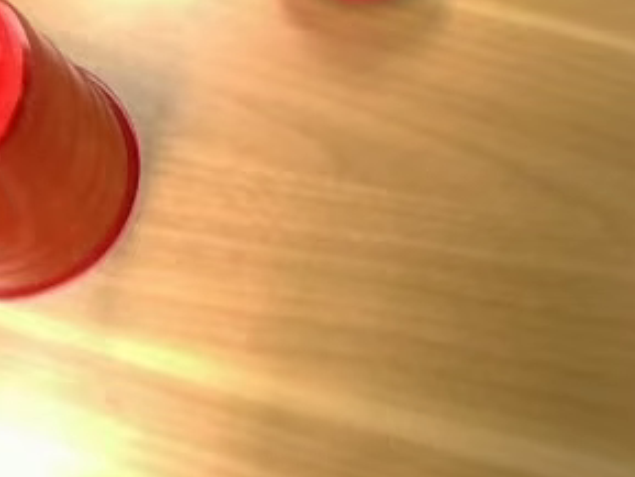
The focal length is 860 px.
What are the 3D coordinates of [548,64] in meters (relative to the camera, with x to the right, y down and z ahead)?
(0.091, -0.069, 0.342)

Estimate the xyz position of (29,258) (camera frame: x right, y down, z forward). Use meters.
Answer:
(-0.094, 0.006, 0.277)

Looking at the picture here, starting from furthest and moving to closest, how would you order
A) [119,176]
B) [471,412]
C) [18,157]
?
[471,412]
[119,176]
[18,157]

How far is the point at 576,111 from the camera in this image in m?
0.340

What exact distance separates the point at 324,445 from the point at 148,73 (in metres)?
0.152

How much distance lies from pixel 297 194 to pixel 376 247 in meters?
0.035

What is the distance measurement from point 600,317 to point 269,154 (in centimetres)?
13.6

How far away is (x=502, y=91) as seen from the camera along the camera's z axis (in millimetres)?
339

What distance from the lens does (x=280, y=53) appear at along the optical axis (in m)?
0.332

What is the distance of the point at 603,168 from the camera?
0.338 meters

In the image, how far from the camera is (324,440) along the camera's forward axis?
31.2 cm

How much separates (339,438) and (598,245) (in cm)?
12.0

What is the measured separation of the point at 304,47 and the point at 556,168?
0.108m

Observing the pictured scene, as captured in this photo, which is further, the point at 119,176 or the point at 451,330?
the point at 451,330

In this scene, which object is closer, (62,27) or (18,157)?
(18,157)

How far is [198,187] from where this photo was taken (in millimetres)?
321

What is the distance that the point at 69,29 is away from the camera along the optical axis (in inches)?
12.83

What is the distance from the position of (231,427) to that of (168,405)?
2.4cm

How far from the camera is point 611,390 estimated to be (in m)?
0.325

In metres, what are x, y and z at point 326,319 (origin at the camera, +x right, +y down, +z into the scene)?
(0.003, 0.029, 0.318)

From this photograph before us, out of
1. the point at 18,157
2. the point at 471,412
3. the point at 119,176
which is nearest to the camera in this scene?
the point at 18,157

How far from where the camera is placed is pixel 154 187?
1.048ft

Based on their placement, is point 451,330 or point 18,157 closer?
point 18,157
